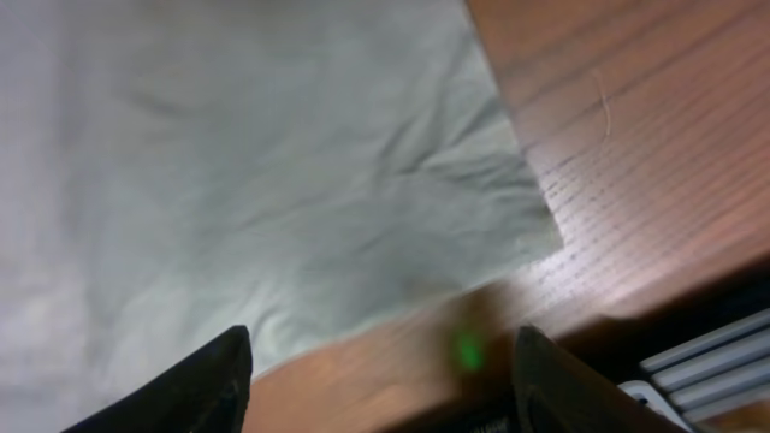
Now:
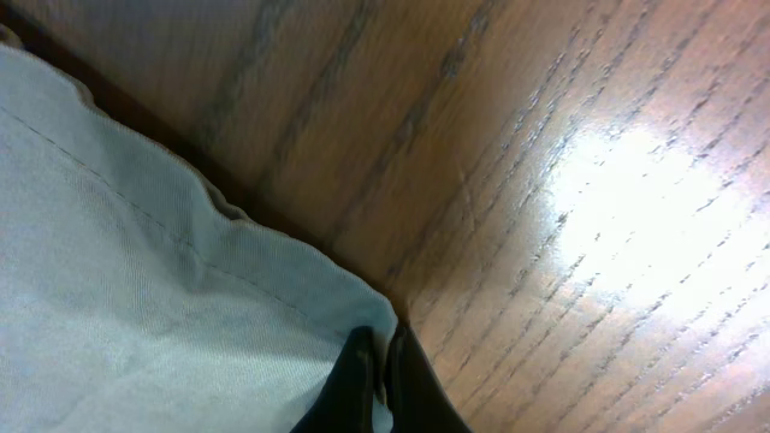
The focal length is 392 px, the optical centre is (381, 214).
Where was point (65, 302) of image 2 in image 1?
[361, 137]
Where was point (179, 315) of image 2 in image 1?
[427, 164]
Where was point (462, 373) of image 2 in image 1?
[545, 238]
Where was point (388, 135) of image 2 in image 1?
[585, 107]
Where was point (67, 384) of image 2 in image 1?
[309, 191]
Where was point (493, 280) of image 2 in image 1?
[589, 190]
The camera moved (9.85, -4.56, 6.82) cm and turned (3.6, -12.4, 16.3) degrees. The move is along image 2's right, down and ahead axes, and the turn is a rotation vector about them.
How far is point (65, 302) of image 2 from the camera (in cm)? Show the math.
Match in image 1: (361, 137)
Lens distortion: small
With the camera's turn undone = (361, 137) rotated by (-3.6, 12.4, -16.3) degrees = (428, 158)
Parallax in x = 428 - 65 = 363 px
Pixels from centre = 428 - 381 = 47 px
Depth = (focal length * move right - pixels from centre * move ahead) / parallax = (392 * 9.85 - 47 * 6.82) / 363 = (3861.2 - 320.54) / 363 = 3540.66 / 363 = 9.8 cm
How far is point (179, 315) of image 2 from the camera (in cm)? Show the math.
Match in image 1: (427, 164)
Lens distortion: small
With the camera's turn undone = (427, 164) rotated by (-3.6, 12.4, -16.3) degrees = (501, 163)
Parallax in x = 501 - 179 = 322 px
Pixels from centre = 501 - 381 = 120 px
Depth = (focal length * move right - pixels from centre * move ahead) / parallax = (392 * 9.85 - 120 * 6.82) / 322 = (3861.2 - 818.4) / 322 = 3042.8 / 322 = 9.4 cm
